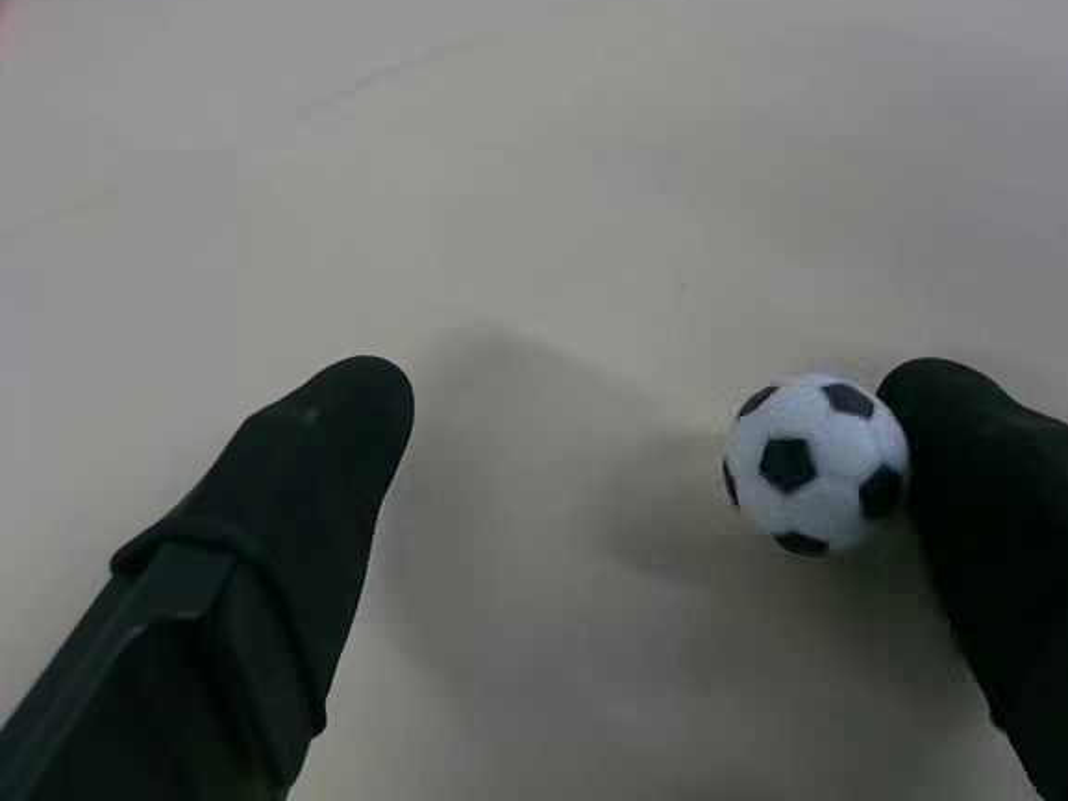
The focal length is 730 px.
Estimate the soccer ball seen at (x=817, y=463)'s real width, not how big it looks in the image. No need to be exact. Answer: The soccer ball seen at (x=817, y=463): about 0.02 meters.
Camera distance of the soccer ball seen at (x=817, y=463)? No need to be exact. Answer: It's roughly 0.08 meters from the lens.
